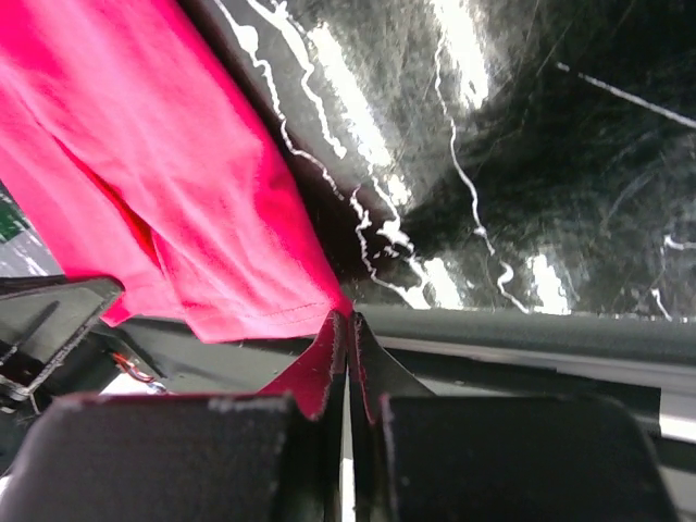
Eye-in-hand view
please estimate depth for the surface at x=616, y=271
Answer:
Roughly 0.104 m.
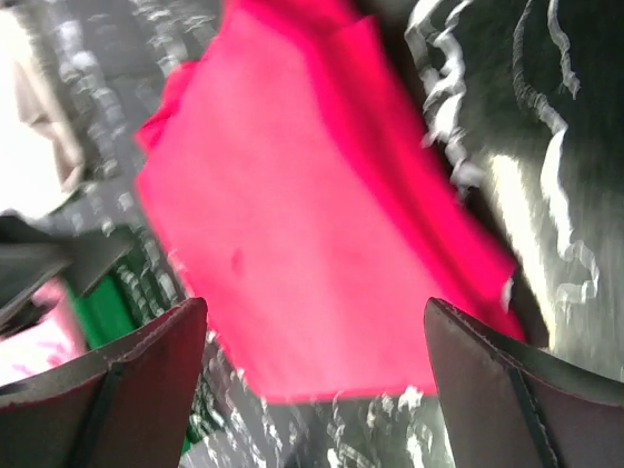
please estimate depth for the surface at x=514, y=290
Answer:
Roughly 0.201 m.
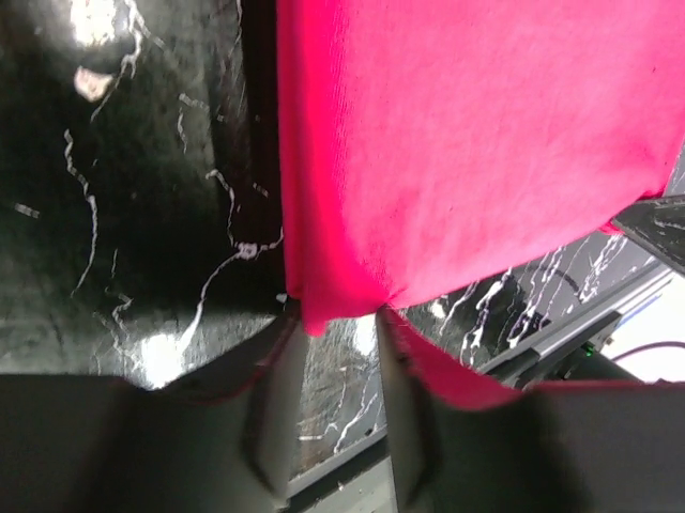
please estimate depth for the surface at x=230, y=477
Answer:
Roughly 0.063 m.
